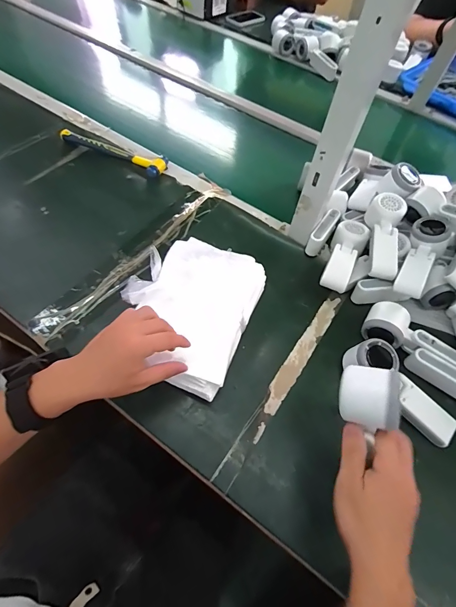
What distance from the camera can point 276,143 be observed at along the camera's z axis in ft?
7.869

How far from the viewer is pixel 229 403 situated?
455 millimetres

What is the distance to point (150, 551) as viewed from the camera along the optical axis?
0.546 m

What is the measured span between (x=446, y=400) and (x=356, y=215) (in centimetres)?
35.1

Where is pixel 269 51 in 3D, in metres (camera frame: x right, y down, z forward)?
(0.135, -0.819, 1.063)

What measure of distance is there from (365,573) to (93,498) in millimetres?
462

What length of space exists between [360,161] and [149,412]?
25.60 inches

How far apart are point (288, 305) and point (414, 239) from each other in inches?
9.57

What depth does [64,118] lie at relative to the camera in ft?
2.573

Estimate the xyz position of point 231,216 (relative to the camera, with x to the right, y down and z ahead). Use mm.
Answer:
(6, -160, 603)

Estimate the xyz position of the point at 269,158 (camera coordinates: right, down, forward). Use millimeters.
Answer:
(312, -1099, 2486)

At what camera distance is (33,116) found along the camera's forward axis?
76.5 cm

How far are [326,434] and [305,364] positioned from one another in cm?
10.1

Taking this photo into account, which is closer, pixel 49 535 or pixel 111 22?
pixel 49 535

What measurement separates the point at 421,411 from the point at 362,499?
194mm

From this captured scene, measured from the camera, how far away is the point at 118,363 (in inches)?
13.96

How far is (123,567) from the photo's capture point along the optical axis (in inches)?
18.53

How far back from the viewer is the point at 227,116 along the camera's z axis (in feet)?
8.049

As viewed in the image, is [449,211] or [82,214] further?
[82,214]

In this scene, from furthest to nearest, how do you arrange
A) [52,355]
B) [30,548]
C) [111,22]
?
1. [111,22]
2. [30,548]
3. [52,355]

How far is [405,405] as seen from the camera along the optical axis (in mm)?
442

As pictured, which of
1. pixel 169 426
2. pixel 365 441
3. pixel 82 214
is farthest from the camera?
pixel 82 214

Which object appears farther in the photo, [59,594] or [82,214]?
[82,214]
